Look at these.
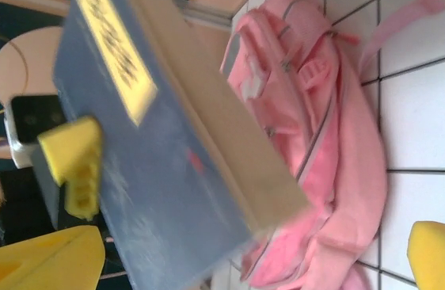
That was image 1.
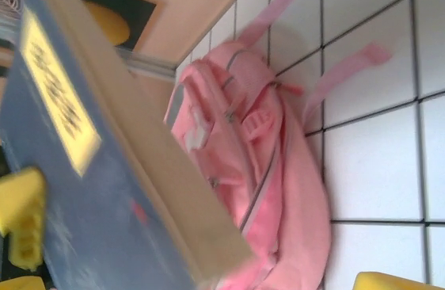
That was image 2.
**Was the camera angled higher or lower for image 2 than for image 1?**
higher

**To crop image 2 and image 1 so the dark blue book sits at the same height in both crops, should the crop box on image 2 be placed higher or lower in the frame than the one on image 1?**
lower

